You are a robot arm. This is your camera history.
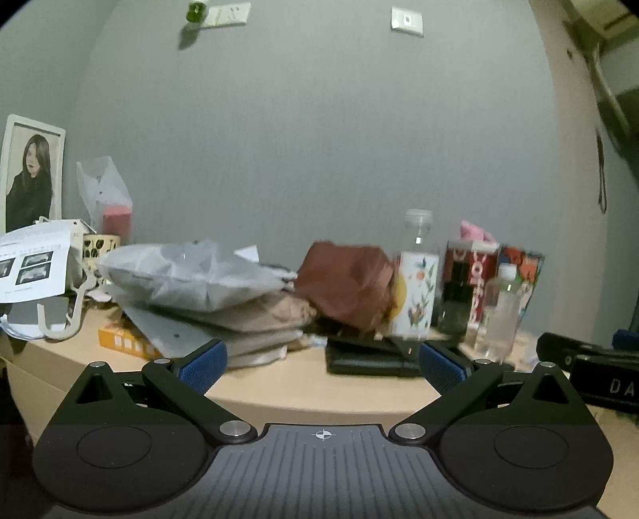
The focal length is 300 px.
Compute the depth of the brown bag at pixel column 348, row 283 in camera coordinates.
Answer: 381 mm
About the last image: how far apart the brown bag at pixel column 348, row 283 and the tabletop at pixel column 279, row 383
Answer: 168 mm
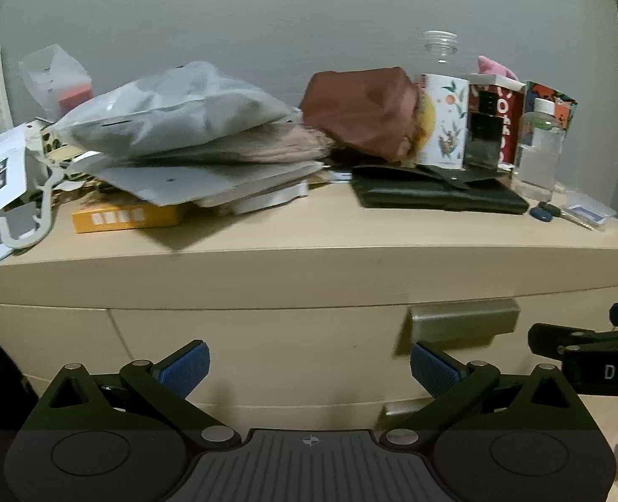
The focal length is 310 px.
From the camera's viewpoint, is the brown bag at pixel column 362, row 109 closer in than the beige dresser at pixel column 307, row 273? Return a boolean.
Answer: false
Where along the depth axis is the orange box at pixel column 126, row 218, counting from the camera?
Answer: 224 mm
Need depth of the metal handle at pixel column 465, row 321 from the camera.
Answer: 208 mm
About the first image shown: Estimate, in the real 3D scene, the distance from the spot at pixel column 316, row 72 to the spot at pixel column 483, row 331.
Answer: 611 mm
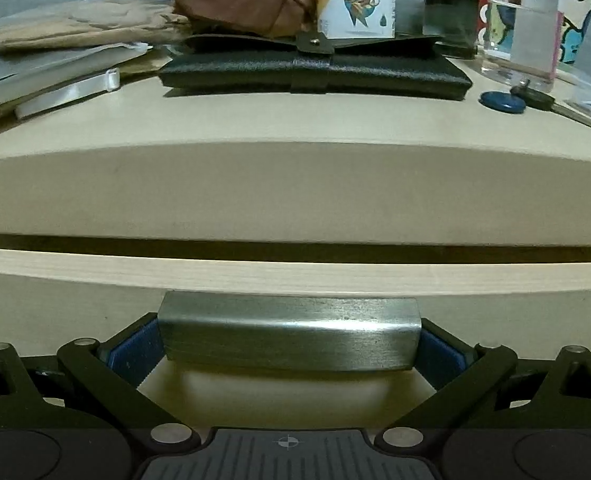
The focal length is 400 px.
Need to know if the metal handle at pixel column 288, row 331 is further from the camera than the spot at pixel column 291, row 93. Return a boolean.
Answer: false
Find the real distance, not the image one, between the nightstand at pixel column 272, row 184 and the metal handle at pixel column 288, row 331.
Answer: 62 mm
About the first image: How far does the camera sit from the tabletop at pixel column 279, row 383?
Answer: 256 mm
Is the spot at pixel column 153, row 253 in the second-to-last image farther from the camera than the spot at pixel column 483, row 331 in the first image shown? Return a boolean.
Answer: false
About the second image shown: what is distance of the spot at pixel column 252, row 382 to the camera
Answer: 248 mm
